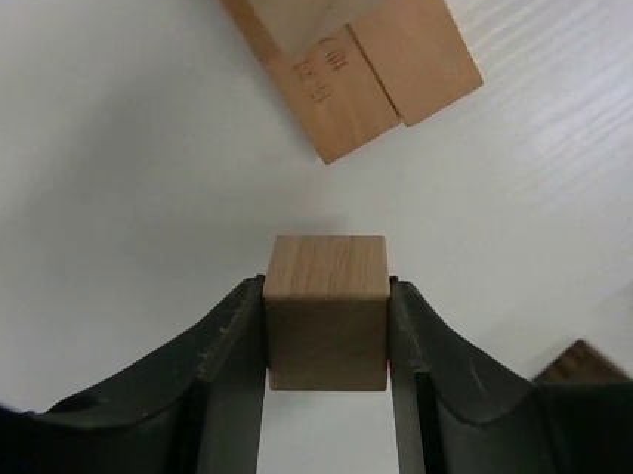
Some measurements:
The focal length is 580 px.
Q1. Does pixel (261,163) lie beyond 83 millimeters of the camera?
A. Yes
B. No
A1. A

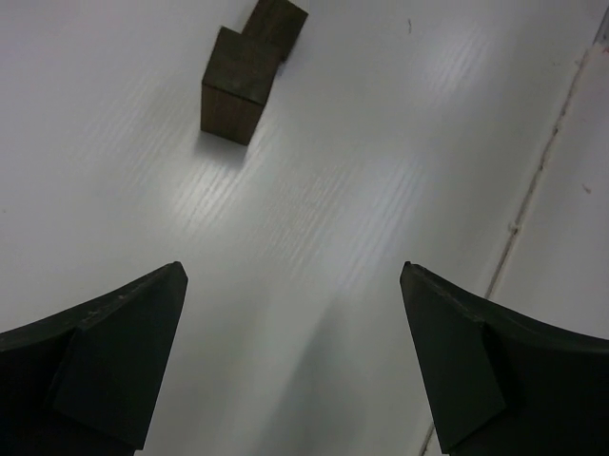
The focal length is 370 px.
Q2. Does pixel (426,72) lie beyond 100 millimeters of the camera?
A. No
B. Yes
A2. B

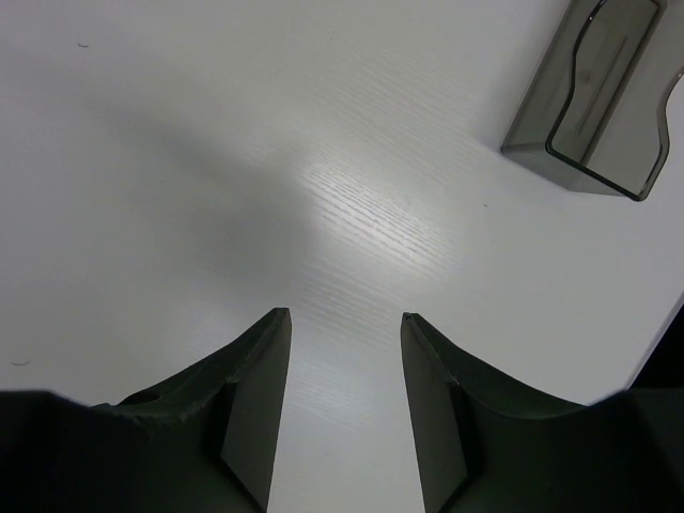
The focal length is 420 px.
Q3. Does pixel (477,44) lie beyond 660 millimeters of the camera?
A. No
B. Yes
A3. A

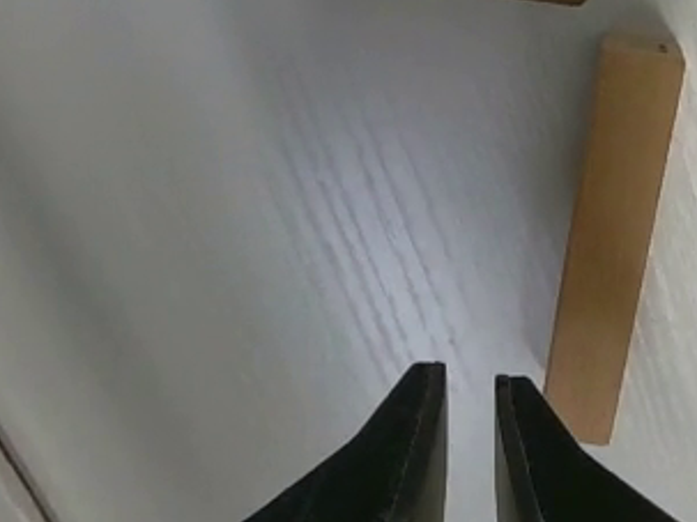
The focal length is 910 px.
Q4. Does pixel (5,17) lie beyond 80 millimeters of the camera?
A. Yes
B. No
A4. A

